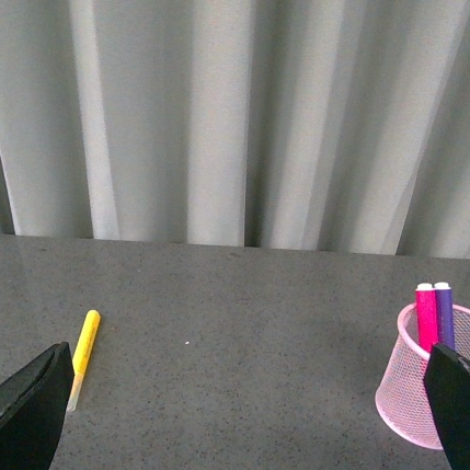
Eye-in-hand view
**Question:** How much space is there between your fingertips and the pink pen at (427, 325)? In mm, please.
**Answer:** 299 millimeters

**Question:** If I wanted my jaws lined up with the yellow marker at (81, 355), how far would I slide sideways? In mm, please.
**Answer:** 133 millimeters to the left

**Question:** Suppose you drive the end effector forward by 500 millimeters. Would you still come up short of the yellow marker at (81, 355)?
**Answer:** no

